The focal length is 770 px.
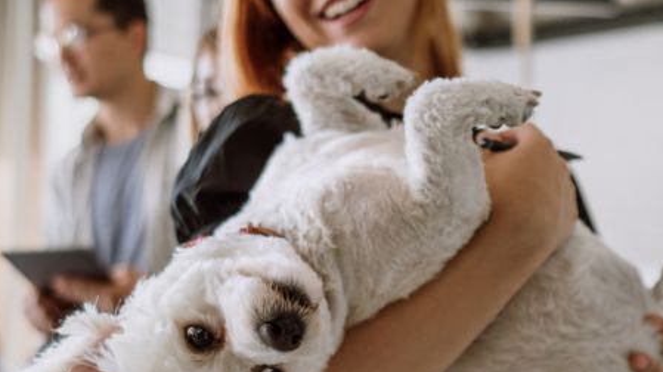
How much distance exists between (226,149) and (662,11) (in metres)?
3.66

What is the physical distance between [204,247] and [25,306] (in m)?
1.27

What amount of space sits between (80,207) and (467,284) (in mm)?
1542

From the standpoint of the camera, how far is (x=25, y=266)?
1.23m

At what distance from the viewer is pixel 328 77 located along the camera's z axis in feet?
2.01

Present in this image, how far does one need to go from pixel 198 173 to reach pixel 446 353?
0.25 metres

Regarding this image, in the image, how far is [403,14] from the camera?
2.60 feet

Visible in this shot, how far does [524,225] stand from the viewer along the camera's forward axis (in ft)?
1.88

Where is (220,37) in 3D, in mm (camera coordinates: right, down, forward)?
(-127, -170, 881)

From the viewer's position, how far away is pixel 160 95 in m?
2.00

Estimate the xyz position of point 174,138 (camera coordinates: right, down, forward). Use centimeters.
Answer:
(-35, -11, 169)

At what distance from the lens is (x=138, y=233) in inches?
67.9

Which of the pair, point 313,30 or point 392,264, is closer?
point 392,264

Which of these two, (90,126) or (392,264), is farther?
(90,126)

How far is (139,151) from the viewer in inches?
72.1

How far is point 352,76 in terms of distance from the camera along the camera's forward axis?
61 cm

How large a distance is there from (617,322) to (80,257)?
0.96 meters

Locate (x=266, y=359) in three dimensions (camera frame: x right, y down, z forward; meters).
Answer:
(-0.04, 0.10, 0.43)

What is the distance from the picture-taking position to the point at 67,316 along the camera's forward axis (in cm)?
48

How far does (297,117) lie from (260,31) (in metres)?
0.21

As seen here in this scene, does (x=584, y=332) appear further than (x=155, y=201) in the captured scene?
No

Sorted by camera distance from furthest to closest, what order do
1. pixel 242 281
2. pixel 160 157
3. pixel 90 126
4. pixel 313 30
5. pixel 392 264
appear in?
1. pixel 90 126
2. pixel 160 157
3. pixel 313 30
4. pixel 392 264
5. pixel 242 281

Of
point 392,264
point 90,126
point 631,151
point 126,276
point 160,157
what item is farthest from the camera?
point 631,151
